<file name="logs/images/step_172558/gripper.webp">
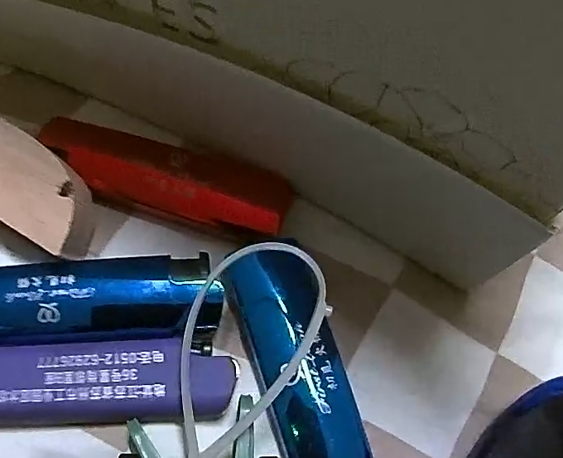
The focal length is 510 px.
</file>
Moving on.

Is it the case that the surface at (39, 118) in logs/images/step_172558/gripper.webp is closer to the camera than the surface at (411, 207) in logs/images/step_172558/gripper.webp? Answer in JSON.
{"result": false}
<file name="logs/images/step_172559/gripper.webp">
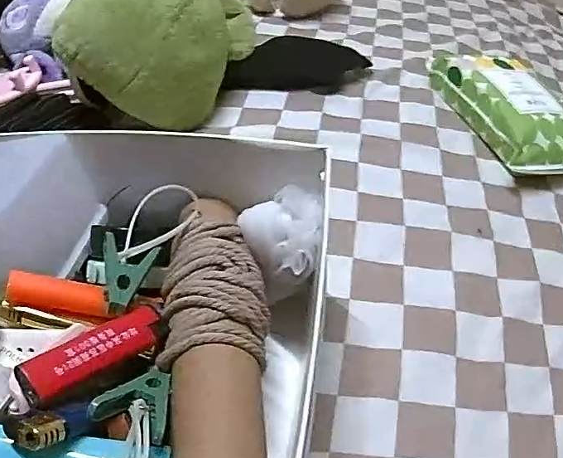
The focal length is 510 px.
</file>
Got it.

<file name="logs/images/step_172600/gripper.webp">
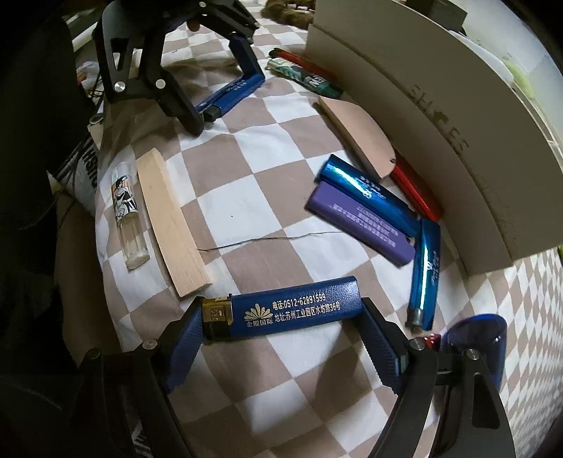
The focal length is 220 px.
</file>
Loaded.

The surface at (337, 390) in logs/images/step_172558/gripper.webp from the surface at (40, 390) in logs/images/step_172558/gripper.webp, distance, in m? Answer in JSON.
{"result_m": 0.075}
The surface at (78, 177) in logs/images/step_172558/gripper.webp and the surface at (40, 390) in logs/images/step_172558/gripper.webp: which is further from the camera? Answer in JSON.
{"result": "surface at (78, 177) in logs/images/step_172558/gripper.webp"}
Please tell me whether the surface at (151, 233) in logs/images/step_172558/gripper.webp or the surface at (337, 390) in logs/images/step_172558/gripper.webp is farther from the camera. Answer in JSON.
{"result": "surface at (151, 233) in logs/images/step_172558/gripper.webp"}
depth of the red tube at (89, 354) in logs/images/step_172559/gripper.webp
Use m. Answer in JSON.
{"result_m": 0.196}
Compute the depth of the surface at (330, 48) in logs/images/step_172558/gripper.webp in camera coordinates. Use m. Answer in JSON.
{"result_m": 0.098}
